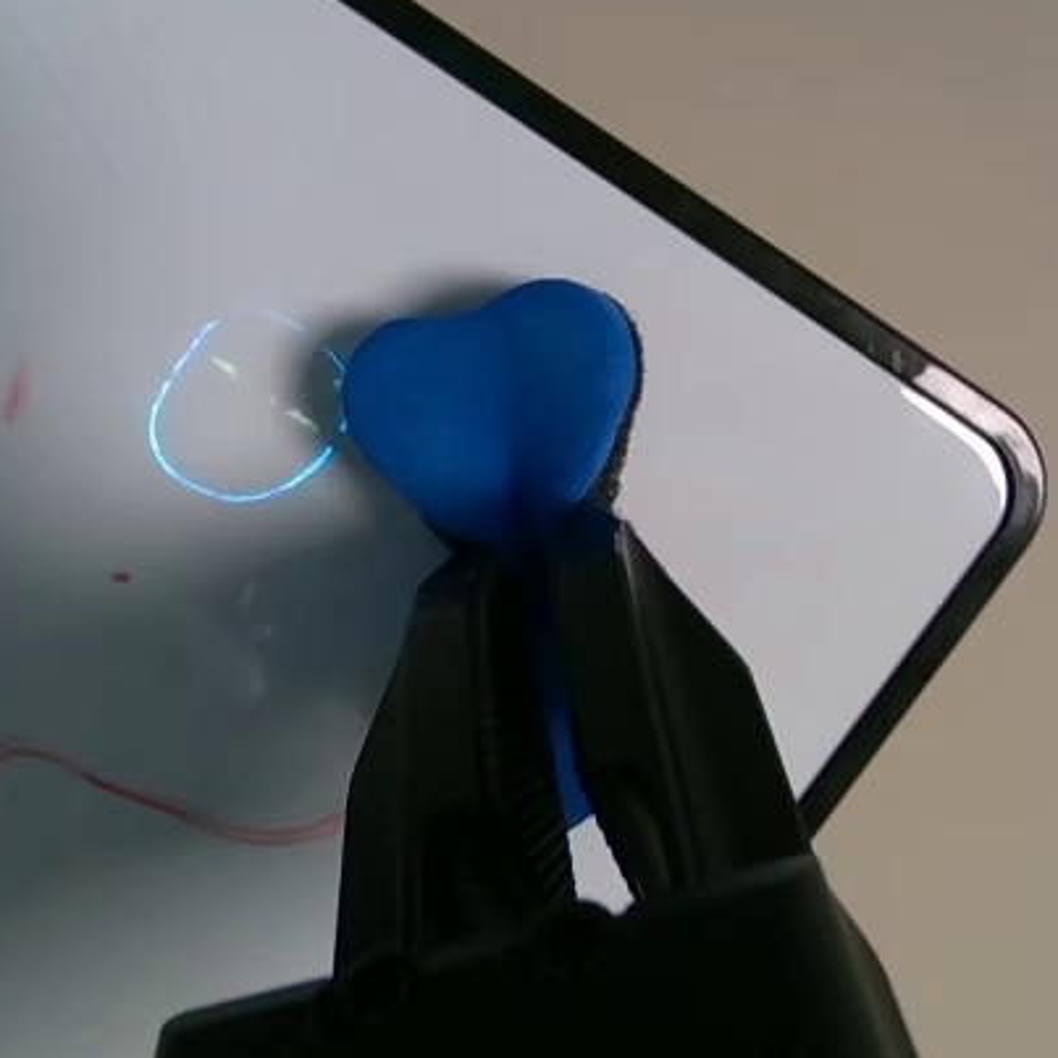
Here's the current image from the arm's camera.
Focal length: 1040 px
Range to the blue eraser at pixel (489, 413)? about 5.3in
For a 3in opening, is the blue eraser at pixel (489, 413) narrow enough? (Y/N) Y
